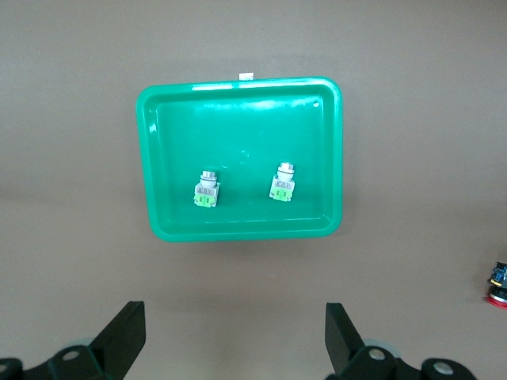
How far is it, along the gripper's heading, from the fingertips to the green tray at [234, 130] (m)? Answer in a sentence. Projected onto the approach axis, the distance from the fingertips to the green tray at [234, 130] comes to 0.373 m.
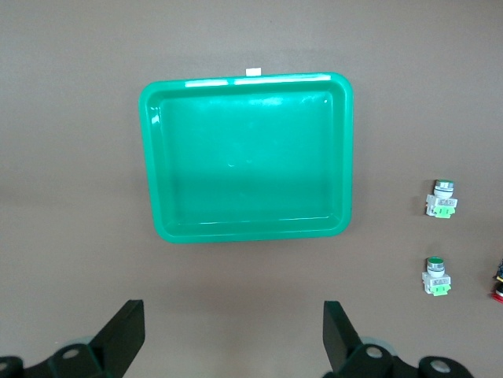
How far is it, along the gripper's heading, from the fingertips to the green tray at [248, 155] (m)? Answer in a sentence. Projected onto the approach axis, the distance from the fingertips to the green tray at [248, 155] comes to 0.358 m.
